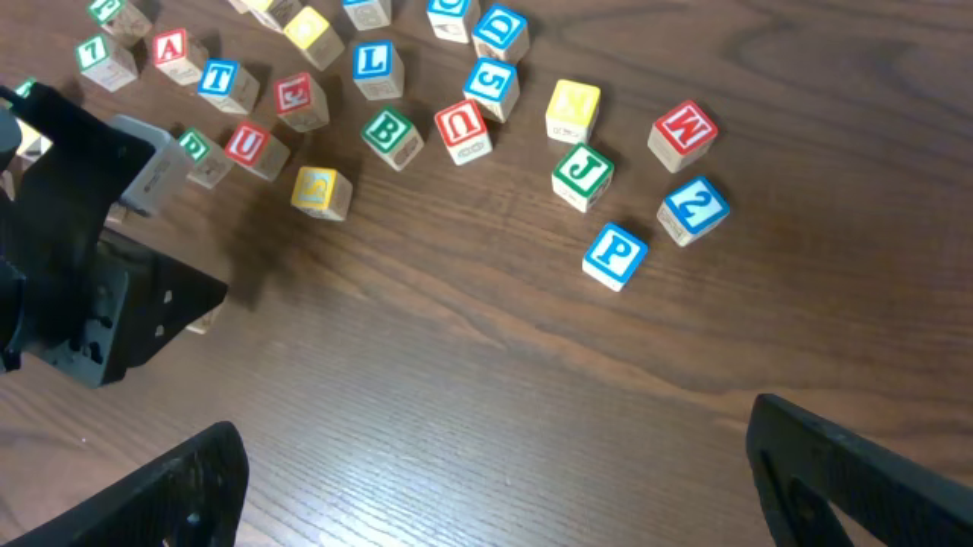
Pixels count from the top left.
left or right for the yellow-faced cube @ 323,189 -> Left.
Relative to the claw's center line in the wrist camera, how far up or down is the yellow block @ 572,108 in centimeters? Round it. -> 3 centimeters up.
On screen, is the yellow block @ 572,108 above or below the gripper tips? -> Above.
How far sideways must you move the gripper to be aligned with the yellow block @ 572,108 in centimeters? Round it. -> 6 centimeters to the right.
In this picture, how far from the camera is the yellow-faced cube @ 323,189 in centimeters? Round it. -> 35 centimeters.
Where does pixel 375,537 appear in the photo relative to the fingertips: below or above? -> Below.
